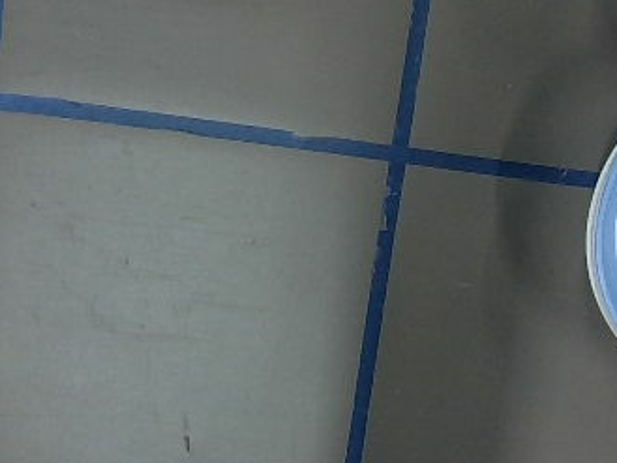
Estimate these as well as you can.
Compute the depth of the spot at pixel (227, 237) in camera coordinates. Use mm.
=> Approximately 530mm
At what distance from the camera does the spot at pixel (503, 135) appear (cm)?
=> Approximately 51.8cm
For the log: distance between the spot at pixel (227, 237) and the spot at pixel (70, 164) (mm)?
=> Approximately 102mm
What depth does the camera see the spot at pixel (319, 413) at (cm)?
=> Approximately 54.8cm
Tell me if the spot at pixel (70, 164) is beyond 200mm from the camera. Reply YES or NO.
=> YES
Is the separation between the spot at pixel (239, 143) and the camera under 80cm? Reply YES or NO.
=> YES
